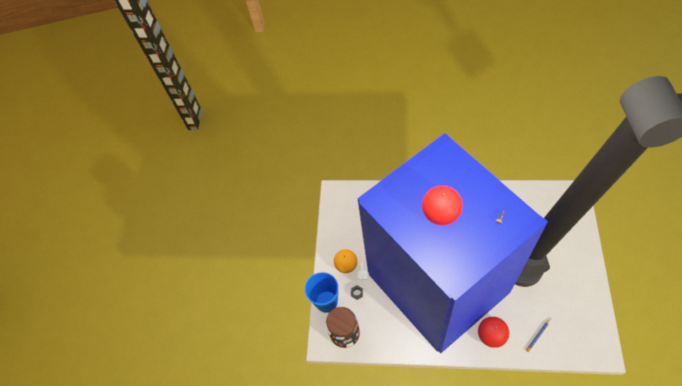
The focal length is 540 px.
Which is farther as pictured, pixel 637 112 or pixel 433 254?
pixel 433 254

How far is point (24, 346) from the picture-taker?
244.4 cm

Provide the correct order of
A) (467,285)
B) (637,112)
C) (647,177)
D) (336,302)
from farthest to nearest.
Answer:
(647,177), (336,302), (467,285), (637,112)

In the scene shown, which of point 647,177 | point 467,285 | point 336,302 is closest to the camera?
point 467,285

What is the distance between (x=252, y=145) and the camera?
287.5cm

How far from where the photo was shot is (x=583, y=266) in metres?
1.442

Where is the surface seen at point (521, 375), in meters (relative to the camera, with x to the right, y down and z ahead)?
(0.724, 0.734, 2.183)

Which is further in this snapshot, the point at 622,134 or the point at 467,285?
the point at 467,285

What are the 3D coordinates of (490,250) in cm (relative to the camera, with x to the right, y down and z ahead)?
(28.8, 11.0, 104.5)

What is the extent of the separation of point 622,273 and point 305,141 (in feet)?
5.283

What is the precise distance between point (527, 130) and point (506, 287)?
163.9 centimetres

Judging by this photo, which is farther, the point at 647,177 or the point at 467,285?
the point at 647,177

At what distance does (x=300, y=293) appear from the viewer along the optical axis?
244.4cm

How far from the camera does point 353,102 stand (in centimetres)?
295.1

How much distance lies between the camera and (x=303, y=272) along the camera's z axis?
8.175 ft

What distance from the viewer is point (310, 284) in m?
1.396

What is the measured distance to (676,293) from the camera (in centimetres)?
228.4

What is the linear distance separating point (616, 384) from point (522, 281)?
108.7 cm

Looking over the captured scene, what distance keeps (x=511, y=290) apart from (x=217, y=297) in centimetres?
148.0

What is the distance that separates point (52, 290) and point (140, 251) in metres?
0.435

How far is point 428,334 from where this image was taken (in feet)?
4.360

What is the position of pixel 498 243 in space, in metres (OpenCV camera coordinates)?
(0.304, 0.097, 1.051)

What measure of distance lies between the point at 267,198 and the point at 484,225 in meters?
1.757
